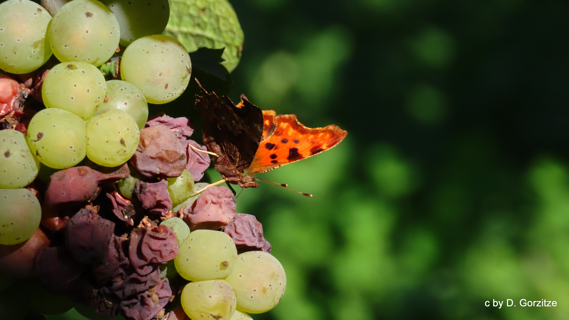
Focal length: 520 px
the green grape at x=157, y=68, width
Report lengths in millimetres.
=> 13
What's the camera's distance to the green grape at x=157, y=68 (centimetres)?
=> 9.8
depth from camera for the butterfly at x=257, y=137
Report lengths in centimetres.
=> 12.2
